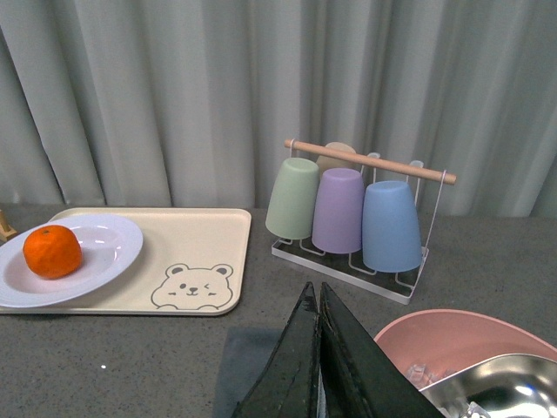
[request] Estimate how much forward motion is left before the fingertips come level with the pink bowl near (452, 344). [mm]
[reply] About 157 mm, forward only.
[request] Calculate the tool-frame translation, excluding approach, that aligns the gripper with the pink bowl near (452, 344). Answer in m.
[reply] Move the gripper 0.165 m to the right and 0.216 m down.
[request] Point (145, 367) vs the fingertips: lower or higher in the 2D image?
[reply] In the 2D image, point (145, 367) appears lower than the fingertips.
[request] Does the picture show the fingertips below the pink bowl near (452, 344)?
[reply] No.
